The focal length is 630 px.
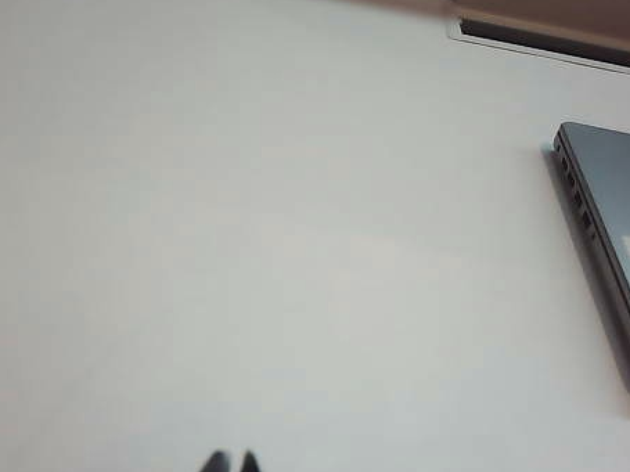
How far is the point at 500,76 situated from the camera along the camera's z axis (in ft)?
1.808

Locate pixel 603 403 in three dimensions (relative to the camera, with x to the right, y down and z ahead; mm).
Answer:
(124, 72, 278)

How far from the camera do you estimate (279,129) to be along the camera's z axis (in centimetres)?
41.5

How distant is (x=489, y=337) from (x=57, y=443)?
0.625 ft

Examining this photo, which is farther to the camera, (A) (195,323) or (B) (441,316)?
(B) (441,316)

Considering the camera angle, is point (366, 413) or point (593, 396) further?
point (593, 396)

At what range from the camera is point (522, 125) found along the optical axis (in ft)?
1.583

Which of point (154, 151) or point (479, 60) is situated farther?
point (479, 60)

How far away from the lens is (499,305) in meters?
0.317

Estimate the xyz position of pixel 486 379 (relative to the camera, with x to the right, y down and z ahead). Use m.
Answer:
(0.074, 0.062, 0.277)

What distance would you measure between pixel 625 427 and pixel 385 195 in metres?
0.172

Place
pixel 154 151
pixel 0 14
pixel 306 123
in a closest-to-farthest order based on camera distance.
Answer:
pixel 154 151, pixel 306 123, pixel 0 14

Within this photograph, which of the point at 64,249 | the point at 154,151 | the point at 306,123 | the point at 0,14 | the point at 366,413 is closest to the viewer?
the point at 366,413

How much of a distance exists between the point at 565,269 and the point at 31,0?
45.5 cm

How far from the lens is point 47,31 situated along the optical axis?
1.543 ft

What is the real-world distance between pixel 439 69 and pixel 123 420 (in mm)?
413

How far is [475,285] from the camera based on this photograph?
32.5cm

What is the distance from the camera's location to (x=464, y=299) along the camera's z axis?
1.036 ft

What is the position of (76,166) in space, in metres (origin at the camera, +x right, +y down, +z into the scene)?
(-0.133, -0.039, 0.346)

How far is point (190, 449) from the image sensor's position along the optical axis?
228mm

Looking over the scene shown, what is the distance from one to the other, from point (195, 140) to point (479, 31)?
0.376 metres

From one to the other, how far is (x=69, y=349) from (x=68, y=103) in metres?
0.204

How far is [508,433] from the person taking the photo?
0.257m
